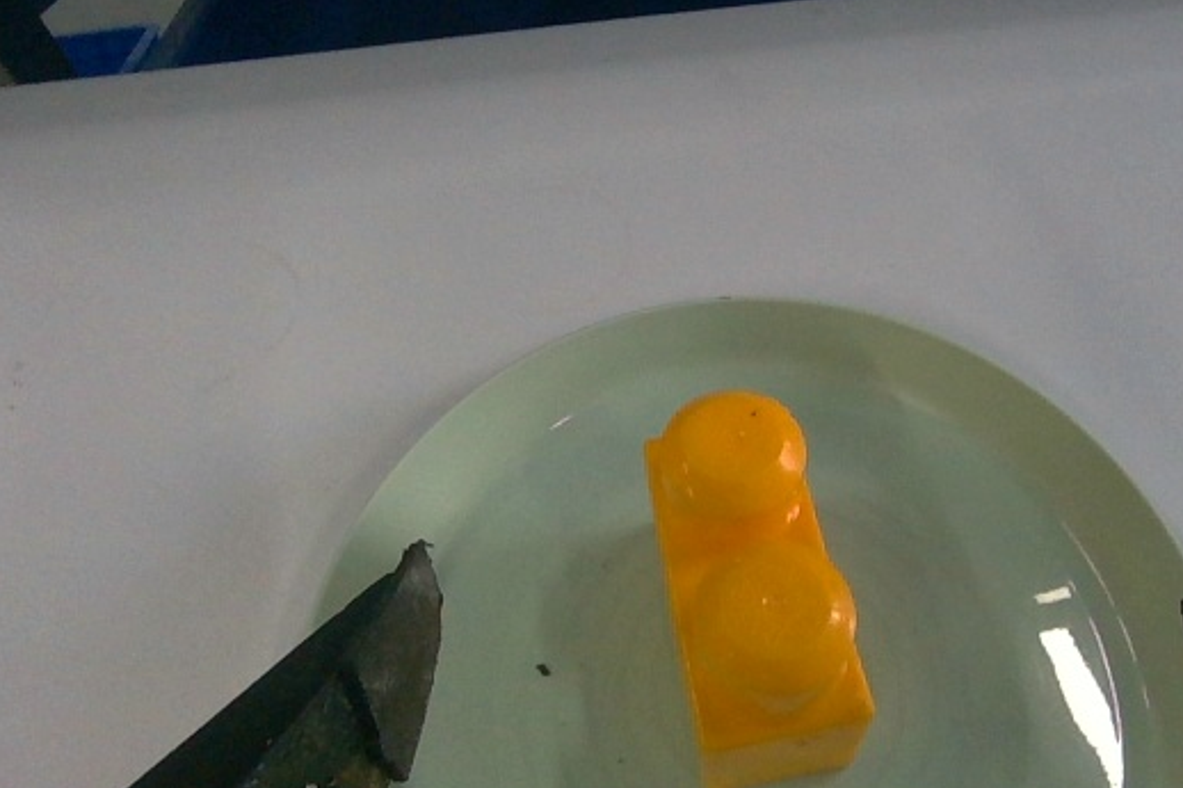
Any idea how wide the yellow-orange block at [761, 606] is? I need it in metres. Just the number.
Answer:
0.031
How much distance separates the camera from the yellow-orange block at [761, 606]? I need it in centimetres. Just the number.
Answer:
14.8
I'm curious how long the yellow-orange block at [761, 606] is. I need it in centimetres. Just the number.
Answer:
7.3
